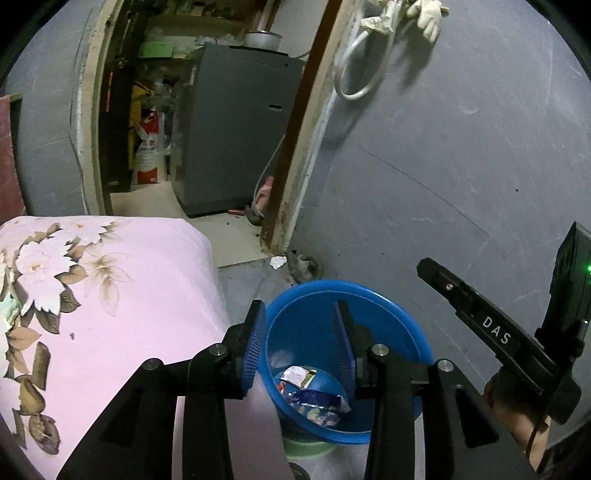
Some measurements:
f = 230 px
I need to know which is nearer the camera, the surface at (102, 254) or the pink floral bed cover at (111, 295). pink floral bed cover at (111, 295)
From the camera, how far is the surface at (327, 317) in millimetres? 416
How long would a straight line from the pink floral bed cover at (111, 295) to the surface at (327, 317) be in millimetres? 361
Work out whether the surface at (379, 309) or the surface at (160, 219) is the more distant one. surface at (379, 309)
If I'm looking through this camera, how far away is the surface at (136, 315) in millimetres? 140
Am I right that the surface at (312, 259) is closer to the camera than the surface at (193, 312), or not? No
